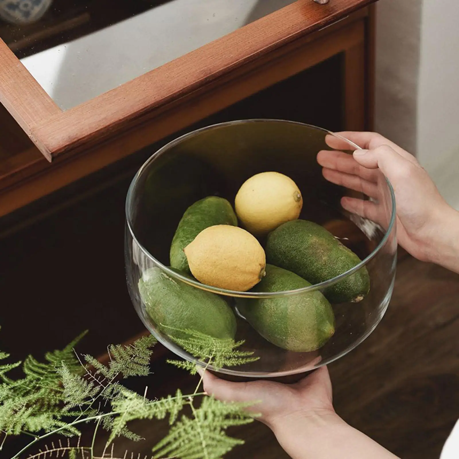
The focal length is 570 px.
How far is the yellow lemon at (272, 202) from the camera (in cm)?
62.7
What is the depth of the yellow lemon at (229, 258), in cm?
54.0
